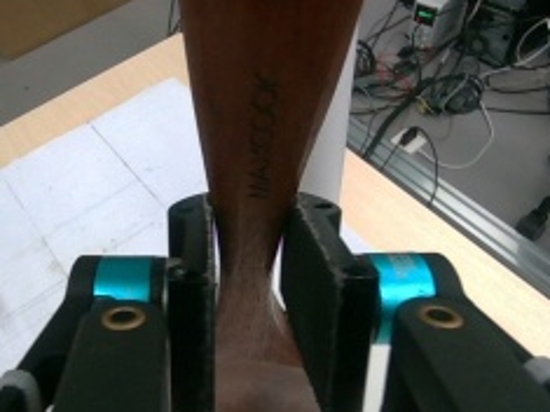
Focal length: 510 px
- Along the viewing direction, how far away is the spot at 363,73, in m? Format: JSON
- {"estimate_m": 1.6}
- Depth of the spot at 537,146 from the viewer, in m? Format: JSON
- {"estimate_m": 1.4}
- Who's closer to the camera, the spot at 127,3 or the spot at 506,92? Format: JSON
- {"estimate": "spot at 506,92"}
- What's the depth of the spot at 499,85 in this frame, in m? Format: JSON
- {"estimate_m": 1.6}
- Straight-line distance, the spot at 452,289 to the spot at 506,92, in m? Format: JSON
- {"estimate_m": 1.6}
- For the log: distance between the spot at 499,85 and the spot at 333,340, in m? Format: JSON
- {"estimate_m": 1.7}
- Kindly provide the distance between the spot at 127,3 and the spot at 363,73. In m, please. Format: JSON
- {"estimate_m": 1.0}
